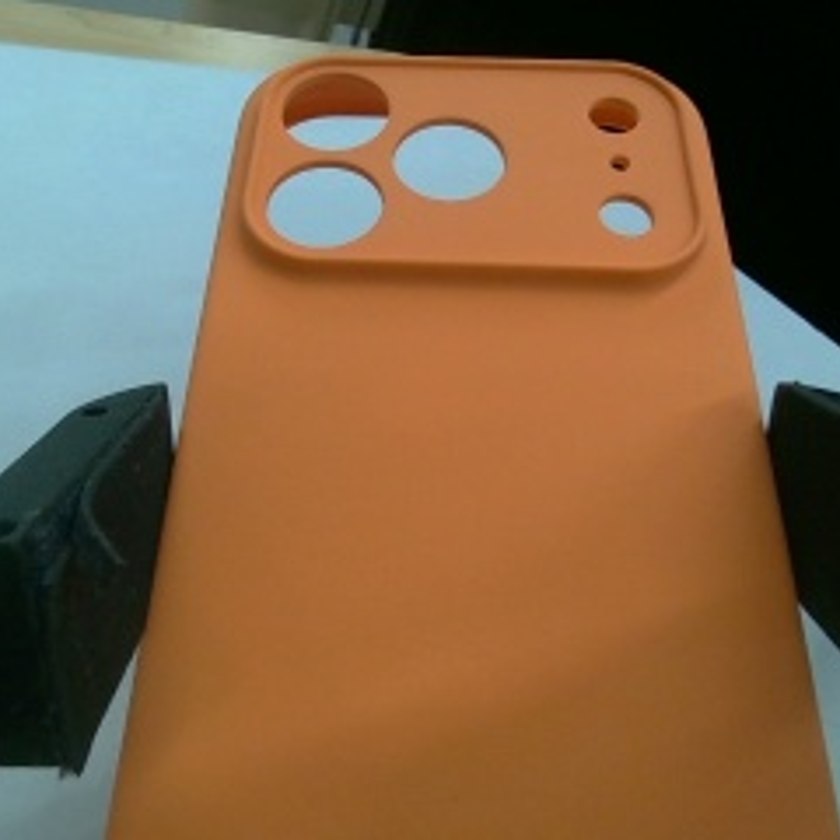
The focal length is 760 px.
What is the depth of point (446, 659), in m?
0.07
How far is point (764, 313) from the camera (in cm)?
40.3
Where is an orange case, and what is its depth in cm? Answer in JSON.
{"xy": [474, 649], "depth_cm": 7.5}
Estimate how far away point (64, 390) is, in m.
0.19
